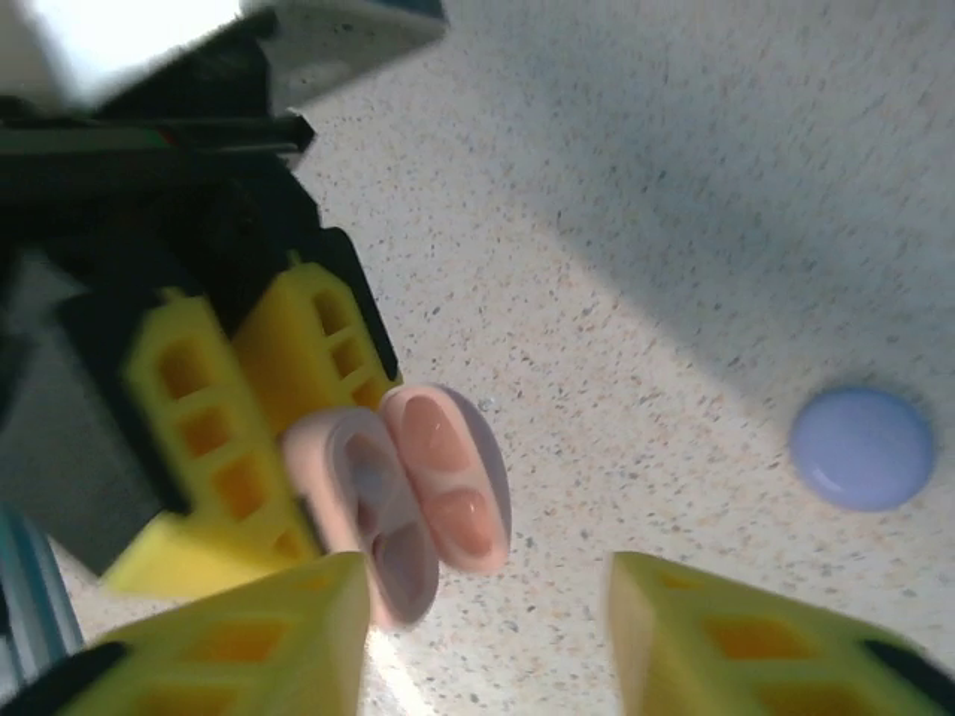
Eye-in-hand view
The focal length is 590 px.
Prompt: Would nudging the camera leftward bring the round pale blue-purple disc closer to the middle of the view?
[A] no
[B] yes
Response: A

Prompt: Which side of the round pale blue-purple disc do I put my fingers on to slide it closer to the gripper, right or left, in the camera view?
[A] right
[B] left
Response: A

